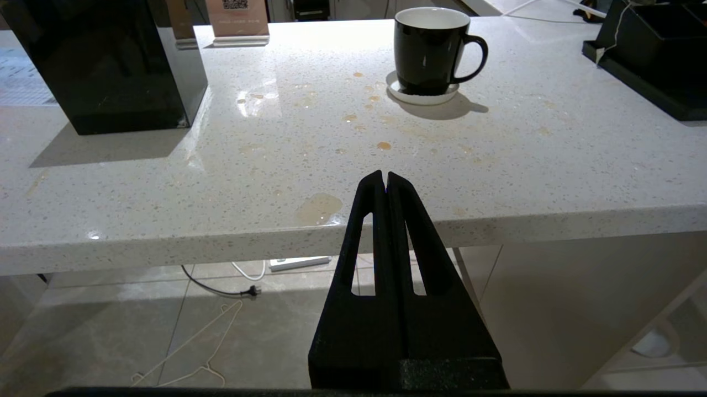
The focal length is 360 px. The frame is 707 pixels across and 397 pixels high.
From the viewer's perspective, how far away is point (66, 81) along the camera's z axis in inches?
15.11

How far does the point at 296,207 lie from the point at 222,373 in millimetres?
934

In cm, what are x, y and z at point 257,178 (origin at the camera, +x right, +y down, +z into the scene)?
(-9.7, -2.8, 36.8)

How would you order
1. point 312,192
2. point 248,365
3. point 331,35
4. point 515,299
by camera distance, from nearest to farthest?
point 312,192 → point 331,35 → point 515,299 → point 248,365

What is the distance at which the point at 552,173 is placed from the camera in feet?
1.22

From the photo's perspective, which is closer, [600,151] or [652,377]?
[600,151]

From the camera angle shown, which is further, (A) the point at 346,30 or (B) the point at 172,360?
(B) the point at 172,360

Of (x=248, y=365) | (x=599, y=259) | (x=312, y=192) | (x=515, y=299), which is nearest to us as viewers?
(x=312, y=192)

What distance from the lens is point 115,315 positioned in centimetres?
120.0

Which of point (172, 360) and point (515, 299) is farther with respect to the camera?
point (172, 360)

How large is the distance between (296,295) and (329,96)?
87.6 cm

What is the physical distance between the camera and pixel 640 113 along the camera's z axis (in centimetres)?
46.2

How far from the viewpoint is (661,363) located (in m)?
0.61

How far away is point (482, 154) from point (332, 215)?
18.8cm

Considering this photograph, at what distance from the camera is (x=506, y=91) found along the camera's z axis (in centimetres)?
50.8

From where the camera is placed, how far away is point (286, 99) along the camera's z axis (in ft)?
1.62

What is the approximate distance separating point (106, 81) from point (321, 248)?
301 mm

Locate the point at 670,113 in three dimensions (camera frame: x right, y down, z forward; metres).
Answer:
(0.402, -0.119, 0.454)

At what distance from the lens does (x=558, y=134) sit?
0.43 m

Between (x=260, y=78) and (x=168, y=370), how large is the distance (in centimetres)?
95.1

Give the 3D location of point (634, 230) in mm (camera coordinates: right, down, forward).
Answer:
(276, 23, 352)

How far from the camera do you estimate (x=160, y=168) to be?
382 millimetres

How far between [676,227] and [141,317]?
1361mm
